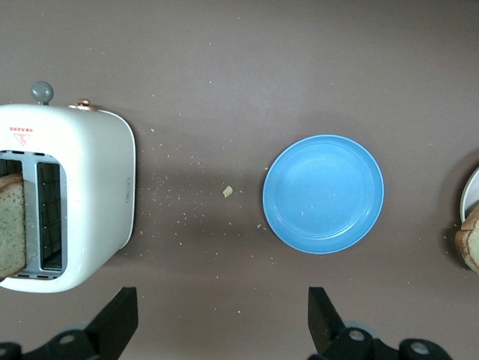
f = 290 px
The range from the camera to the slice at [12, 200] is 31.2 cm.
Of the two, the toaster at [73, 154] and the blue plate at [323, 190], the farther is the blue plate.
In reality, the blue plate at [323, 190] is 19.9 cm wide.
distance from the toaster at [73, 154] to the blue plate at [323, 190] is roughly 36.6 cm
